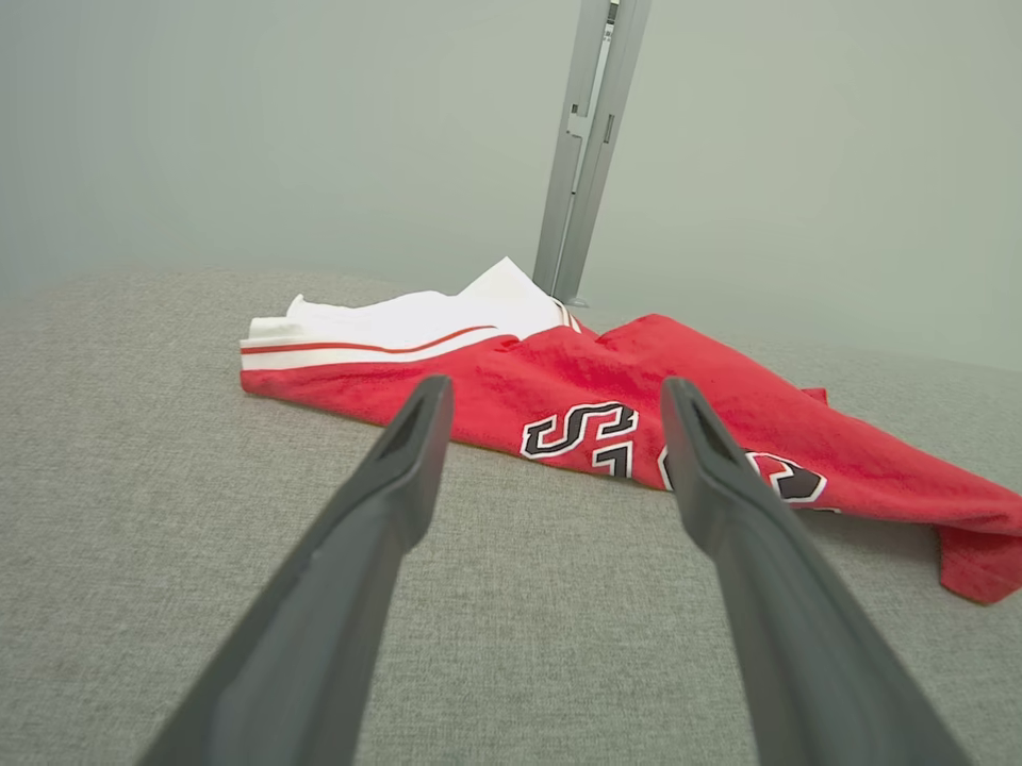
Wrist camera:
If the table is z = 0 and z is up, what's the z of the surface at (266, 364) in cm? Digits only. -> 1.7
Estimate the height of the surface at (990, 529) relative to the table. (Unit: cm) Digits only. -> 3.9
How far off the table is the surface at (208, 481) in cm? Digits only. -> 0.0
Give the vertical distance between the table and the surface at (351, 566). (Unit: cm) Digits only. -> 13.5
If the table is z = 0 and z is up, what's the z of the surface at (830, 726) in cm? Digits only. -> 14.9
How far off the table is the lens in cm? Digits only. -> 20.1
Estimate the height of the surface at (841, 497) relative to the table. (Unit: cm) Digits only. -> 3.0
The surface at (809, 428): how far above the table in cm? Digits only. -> 3.6
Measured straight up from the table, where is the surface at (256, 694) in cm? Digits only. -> 13.7
